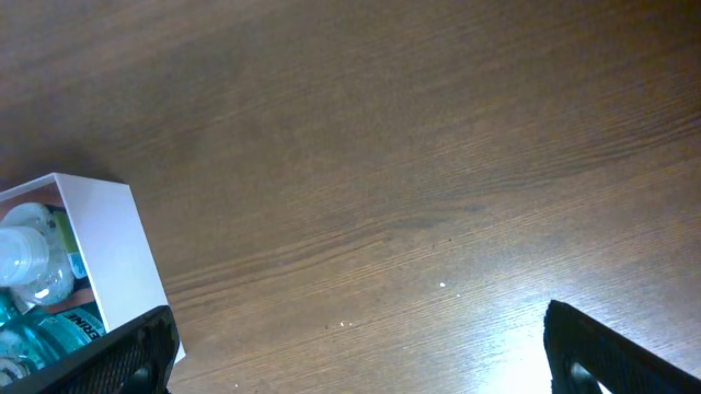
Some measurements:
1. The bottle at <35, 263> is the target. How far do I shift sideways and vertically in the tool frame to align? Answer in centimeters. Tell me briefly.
Move 22.7 cm left and 8.0 cm down.
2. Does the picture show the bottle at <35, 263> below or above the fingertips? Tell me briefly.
The bottle at <35, 263> appears above the fingertips in the picture.
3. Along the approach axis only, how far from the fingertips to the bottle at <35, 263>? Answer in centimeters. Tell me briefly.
13.9 cm along the approach axis.
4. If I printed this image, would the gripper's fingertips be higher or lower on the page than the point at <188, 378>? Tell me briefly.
In the image, the gripper's fingertips appear higher than the point at <188, 378>.
